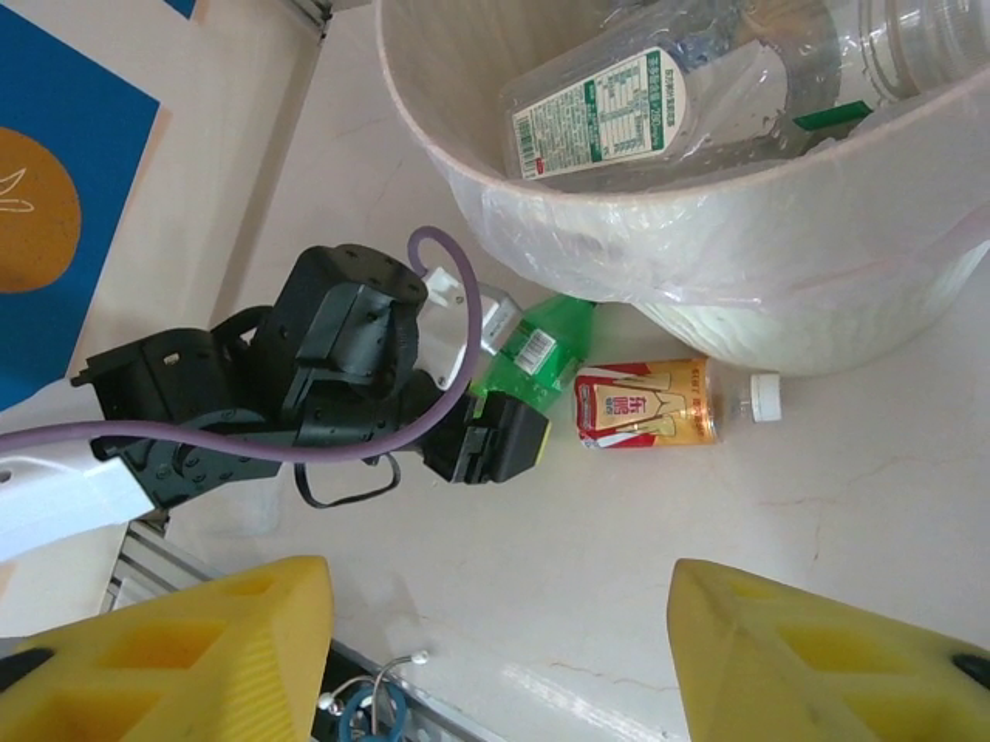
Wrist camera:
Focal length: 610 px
Pushing the thin plastic liner @ <747, 255> to the green bottle @ <545, 351> moves it, in depth from the camera, farther
Shifting the white cap @ <764, 385> onto where the thin plastic liner @ <747, 255> is means going, along the camera's axes, 0.096 meters to the left, 0.043 meters up and 0.202 meters back.
Moving the white cap @ <764, 385> over to the green bottle @ <545, 351> requires a horizontal shift in the frame to the left.
